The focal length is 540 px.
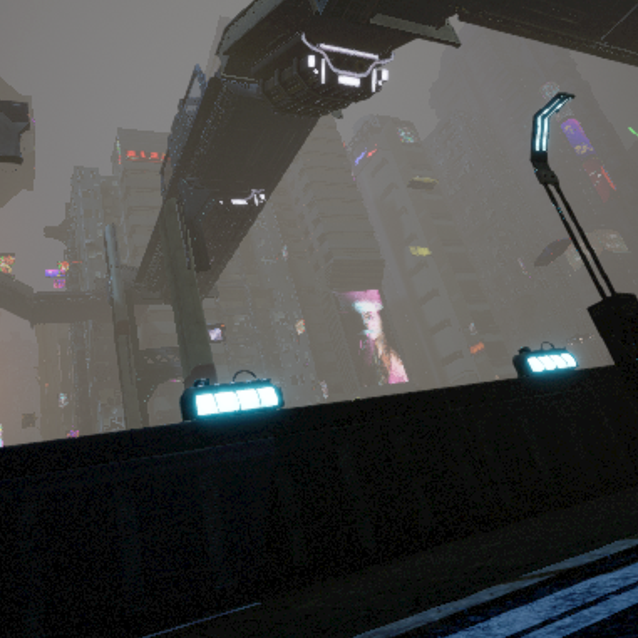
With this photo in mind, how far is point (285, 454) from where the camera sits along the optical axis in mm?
6531

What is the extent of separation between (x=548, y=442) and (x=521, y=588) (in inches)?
228

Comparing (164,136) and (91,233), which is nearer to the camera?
(91,233)

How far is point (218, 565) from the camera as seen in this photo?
18.6 ft

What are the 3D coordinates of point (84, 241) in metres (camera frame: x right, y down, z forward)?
(-28.79, -9.46, 62.28)

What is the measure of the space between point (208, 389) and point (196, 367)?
1472 centimetres

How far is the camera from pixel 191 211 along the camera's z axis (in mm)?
24406

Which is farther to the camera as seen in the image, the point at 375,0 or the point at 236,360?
the point at 236,360

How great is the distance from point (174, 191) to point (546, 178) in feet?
68.8

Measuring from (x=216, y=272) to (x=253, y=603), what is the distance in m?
28.6

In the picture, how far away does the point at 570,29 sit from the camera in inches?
770

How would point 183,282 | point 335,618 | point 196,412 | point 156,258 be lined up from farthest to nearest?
1. point 156,258
2. point 183,282
3. point 196,412
4. point 335,618

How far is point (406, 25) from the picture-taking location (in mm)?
16850

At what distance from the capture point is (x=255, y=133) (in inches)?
944

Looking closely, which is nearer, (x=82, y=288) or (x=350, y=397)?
(x=82, y=288)

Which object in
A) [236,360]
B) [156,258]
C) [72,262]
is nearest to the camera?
[156,258]

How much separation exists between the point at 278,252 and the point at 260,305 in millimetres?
9004

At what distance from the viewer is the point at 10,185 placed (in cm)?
7173

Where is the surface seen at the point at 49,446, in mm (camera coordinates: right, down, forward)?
(-2869, 1338, 5459)

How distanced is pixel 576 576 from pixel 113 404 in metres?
59.0

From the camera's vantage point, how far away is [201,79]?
926 inches

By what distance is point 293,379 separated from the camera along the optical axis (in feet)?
231

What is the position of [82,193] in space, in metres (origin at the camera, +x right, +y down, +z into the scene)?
(-30.64, -16.26, 65.54)
